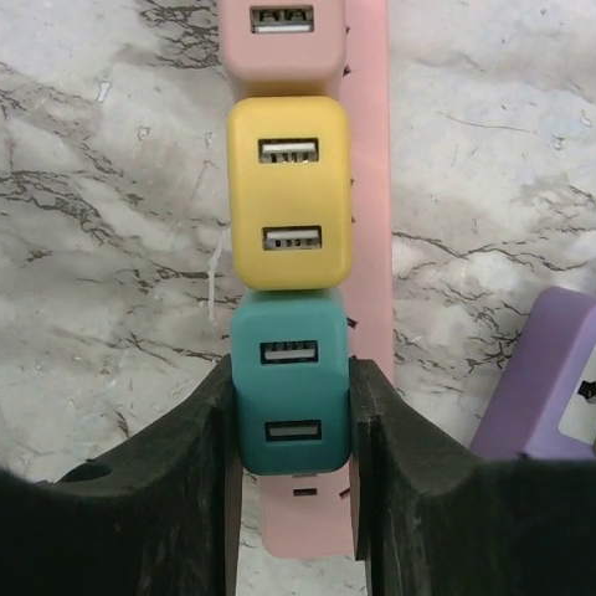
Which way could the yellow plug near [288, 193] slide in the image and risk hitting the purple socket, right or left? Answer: right
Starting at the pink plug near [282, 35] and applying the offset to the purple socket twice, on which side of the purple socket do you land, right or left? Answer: right
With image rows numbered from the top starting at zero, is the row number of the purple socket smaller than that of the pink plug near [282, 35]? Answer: no
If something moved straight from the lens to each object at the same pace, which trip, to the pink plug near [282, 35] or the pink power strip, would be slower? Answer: the pink power strip
